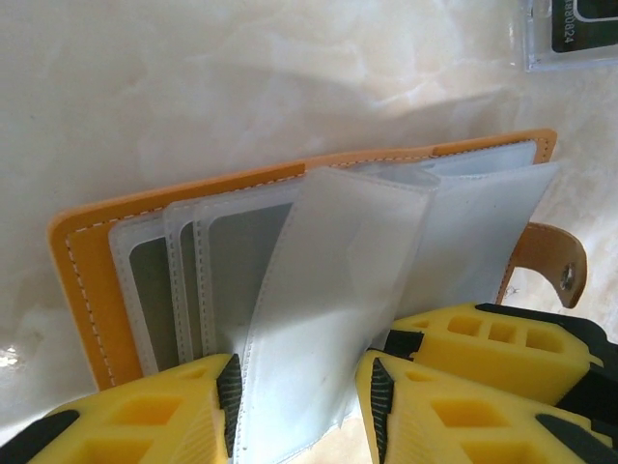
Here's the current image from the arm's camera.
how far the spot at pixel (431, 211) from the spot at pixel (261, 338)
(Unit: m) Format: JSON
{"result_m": 0.056}
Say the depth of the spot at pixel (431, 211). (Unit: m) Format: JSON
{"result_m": 0.102}
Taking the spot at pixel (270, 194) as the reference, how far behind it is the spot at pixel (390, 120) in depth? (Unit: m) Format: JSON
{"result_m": 0.029}
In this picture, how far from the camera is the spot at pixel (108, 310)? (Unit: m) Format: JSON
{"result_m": 0.075}
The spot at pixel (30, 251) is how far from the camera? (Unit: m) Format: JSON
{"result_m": 0.075}
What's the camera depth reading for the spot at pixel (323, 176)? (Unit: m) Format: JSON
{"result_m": 0.085}
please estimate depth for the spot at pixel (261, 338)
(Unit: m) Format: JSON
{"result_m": 0.094}
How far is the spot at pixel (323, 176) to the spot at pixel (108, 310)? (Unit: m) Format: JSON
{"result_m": 0.052}
